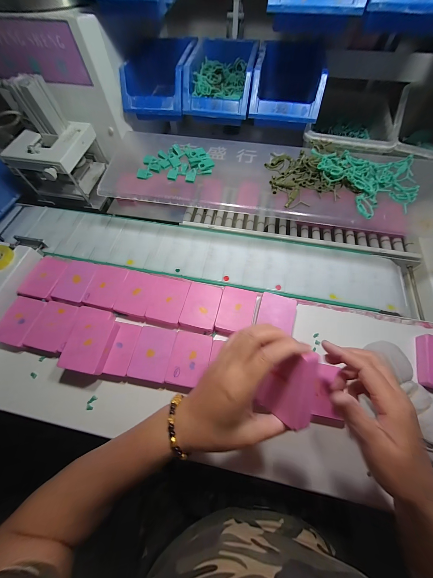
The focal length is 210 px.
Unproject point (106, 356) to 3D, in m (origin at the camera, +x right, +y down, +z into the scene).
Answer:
(-0.166, 0.101, 0.314)

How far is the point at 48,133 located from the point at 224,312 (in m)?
0.497

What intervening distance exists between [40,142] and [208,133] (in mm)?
420

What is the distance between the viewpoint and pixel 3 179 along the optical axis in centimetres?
46.7

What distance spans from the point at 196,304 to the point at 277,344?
184 mm

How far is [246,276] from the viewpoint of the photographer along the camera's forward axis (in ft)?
1.281

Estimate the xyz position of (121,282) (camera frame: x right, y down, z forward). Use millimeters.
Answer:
(-171, -12, 374)

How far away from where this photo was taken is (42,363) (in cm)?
33.6

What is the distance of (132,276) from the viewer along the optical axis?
38.1 cm

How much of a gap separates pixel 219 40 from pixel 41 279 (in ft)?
1.933

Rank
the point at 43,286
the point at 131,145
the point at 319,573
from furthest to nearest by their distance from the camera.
the point at 131,145, the point at 43,286, the point at 319,573

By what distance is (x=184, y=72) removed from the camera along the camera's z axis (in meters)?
0.380

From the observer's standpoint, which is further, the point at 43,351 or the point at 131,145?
the point at 131,145

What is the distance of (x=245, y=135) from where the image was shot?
0.608 m

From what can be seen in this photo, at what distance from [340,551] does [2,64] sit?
39.52 inches

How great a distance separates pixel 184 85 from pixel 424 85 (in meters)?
0.483

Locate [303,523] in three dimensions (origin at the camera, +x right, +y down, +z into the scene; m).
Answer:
(0.114, 0.308, 0.275)

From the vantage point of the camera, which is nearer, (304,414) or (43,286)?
(304,414)

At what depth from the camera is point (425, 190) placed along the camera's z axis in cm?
43.7

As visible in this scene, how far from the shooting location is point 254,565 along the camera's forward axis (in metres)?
0.183

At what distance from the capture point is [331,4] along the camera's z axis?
10.63 inches

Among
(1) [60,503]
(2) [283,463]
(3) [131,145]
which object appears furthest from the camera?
(3) [131,145]

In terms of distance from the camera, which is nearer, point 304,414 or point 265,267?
point 304,414
